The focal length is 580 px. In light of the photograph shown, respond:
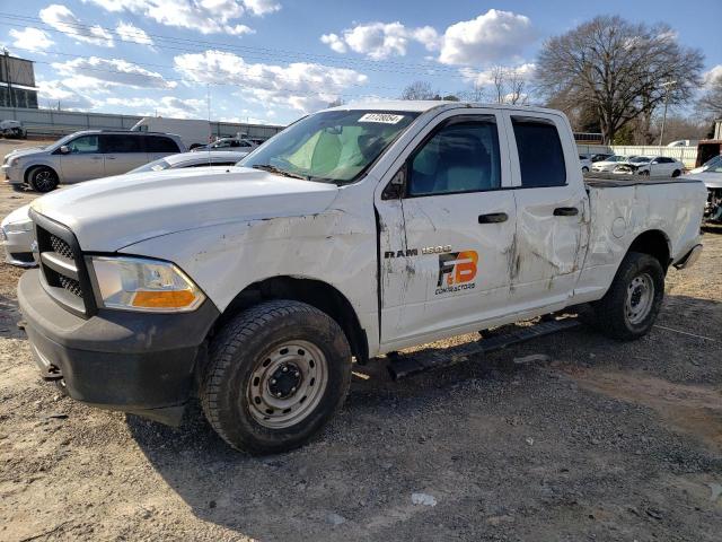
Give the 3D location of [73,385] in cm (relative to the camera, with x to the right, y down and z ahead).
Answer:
(-139, 55, 278)

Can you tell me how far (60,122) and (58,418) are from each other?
223 feet

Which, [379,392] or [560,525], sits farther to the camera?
[379,392]

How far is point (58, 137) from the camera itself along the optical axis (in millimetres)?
56594

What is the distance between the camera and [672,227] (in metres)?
5.51

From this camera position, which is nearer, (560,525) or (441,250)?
(560,525)

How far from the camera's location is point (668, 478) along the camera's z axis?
3.23 metres

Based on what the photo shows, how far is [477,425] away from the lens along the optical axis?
3.78 meters

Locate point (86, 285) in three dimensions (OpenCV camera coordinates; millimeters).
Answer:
(-1302, 67, 2729)

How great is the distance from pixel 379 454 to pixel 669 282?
6.13 meters

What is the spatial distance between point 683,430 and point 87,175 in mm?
16746

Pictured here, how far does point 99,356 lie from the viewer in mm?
2674

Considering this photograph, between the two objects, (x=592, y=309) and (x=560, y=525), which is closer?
(x=560, y=525)

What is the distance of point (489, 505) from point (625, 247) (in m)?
3.08

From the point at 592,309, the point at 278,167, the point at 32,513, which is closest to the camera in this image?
the point at 32,513

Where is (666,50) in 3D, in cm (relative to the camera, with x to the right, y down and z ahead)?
(3127, -2260, 5900)

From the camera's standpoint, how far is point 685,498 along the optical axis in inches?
119

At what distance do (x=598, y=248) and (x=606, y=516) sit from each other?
98.8 inches

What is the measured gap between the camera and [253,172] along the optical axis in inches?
150

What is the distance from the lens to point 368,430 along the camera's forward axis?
363 centimetres

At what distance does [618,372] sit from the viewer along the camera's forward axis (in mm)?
4816

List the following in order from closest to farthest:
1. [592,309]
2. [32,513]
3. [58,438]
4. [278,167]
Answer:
[32,513] → [58,438] → [278,167] → [592,309]

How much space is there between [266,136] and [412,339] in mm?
64732
